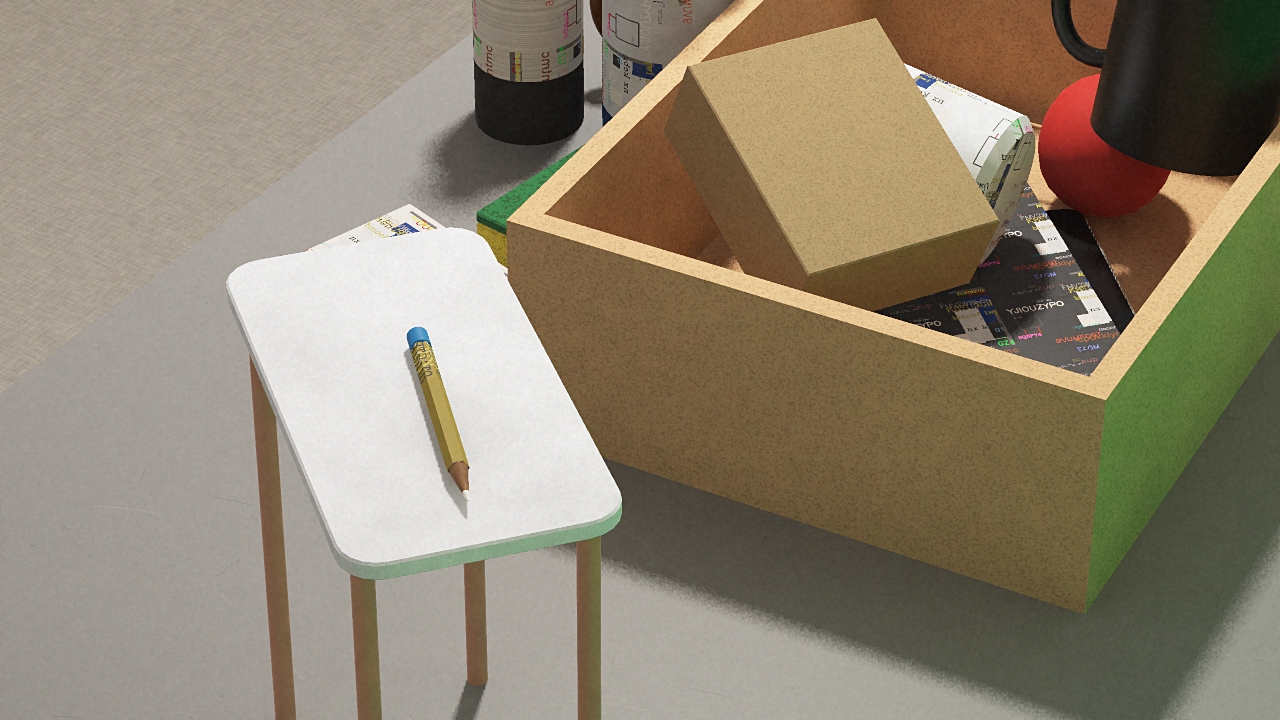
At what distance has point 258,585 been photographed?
5.370 ft

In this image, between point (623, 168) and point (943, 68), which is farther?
point (943, 68)

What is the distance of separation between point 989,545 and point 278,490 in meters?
0.342

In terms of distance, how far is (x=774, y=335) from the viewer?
162.5cm

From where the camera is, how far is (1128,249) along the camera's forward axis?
6.109ft

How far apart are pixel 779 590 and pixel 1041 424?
0.488 feet

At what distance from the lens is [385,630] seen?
5.285ft

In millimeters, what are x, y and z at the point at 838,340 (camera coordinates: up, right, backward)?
(9, 89, -1609)

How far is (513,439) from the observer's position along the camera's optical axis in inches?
53.09

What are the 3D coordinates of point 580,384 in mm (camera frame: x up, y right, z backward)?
(-12, -28, -1700)

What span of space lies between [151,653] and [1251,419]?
547mm

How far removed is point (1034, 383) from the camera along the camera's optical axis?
61.70 inches

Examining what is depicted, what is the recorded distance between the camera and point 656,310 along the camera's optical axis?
1.652 meters

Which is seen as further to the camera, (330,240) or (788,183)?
(330,240)

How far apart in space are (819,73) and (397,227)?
26.1 centimetres

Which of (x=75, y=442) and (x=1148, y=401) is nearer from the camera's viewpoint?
(x=1148, y=401)

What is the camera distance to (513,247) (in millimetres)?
1675
